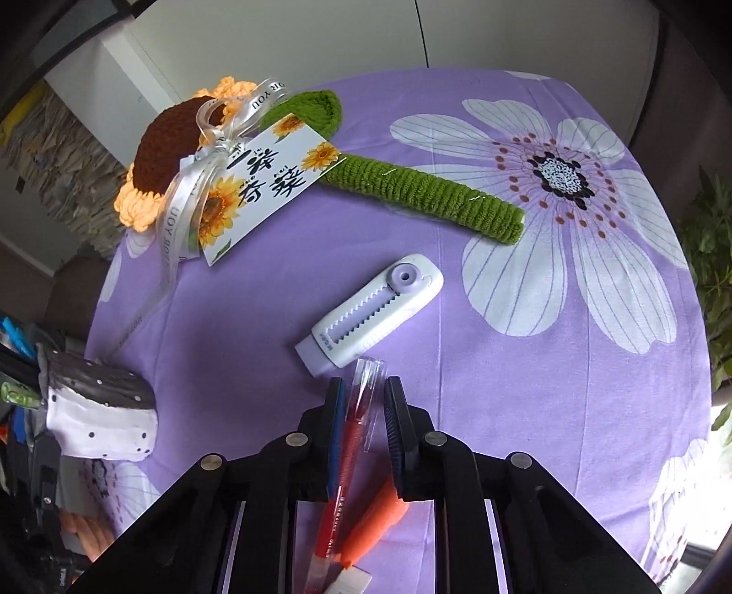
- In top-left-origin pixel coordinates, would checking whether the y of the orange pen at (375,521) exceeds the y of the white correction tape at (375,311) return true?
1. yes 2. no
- 1
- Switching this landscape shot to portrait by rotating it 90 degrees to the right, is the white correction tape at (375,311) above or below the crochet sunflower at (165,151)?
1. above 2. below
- 2
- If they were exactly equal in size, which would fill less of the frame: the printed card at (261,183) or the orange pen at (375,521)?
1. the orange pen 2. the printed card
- 2
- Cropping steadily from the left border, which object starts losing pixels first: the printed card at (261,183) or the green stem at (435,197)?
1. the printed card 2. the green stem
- 1
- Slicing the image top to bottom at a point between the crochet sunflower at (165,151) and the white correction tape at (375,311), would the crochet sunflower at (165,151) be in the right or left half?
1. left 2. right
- 1
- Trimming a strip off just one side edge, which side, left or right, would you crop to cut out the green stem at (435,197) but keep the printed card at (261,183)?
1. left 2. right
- 2
